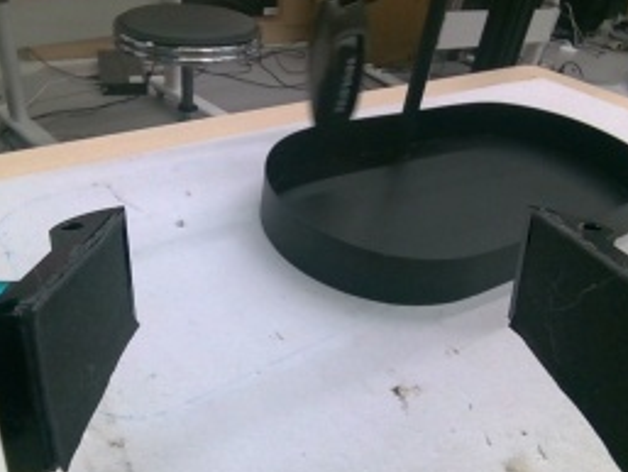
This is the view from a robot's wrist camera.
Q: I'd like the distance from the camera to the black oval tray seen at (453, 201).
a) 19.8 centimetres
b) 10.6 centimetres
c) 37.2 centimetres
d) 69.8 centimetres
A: c)
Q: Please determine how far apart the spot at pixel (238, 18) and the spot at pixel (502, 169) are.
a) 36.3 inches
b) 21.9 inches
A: a)
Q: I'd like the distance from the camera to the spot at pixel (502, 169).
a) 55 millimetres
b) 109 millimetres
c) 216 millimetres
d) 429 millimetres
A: d)
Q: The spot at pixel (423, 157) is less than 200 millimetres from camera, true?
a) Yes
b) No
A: b)
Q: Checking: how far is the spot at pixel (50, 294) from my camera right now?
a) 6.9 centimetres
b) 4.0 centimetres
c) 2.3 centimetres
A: a)
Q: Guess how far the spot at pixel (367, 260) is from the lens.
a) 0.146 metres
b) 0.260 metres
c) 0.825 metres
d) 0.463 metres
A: b)
